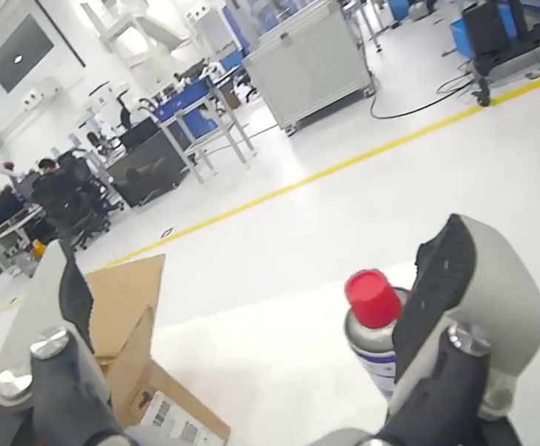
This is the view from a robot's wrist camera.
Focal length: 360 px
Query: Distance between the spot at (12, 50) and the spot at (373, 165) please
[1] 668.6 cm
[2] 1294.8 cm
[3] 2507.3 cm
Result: [1]
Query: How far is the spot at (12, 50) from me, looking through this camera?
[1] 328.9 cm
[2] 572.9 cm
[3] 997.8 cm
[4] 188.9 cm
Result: [2]
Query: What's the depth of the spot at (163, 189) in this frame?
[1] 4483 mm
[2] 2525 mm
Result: [1]
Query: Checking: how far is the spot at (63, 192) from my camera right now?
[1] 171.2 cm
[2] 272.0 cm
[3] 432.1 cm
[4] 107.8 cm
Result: [3]
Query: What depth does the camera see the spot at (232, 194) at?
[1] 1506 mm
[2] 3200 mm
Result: [2]
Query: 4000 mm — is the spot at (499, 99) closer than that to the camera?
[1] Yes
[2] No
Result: [1]
